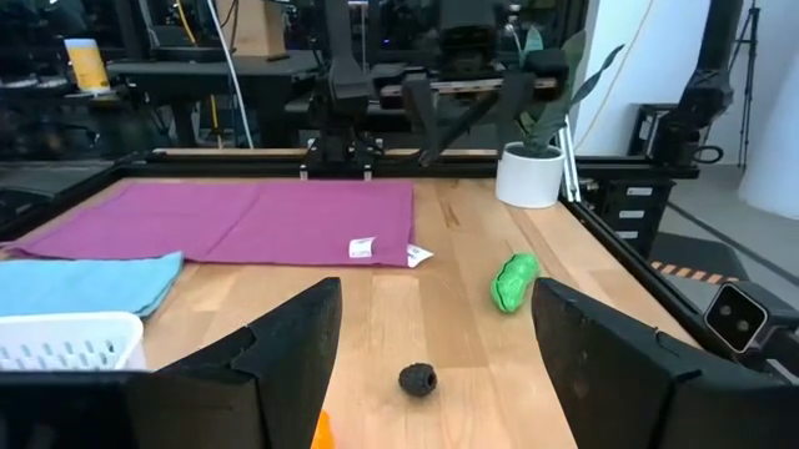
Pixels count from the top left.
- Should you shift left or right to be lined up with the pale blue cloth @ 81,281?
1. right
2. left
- 2
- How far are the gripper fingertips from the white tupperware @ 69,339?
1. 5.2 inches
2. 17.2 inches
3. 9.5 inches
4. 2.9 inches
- 3
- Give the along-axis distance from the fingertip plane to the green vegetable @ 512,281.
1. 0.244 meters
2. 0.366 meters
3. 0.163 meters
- 1
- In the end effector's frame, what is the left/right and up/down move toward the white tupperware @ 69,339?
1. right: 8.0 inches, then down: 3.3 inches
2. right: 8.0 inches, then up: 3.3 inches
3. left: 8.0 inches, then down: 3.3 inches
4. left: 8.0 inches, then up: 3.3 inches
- 3
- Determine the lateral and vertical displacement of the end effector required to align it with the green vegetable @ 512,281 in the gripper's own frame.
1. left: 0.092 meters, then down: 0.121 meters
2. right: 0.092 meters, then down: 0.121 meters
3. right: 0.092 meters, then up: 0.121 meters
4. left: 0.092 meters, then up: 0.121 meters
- 2
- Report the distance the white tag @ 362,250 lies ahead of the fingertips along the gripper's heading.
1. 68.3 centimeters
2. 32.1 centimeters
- 2
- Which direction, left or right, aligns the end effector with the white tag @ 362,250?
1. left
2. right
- 1
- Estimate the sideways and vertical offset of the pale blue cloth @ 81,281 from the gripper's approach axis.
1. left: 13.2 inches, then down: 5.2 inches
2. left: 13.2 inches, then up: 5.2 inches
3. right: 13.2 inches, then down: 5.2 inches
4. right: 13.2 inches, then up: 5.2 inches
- 1
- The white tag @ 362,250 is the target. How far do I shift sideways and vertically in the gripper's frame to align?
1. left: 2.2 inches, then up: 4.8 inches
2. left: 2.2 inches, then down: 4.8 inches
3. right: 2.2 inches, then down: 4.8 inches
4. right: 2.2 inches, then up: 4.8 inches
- 2
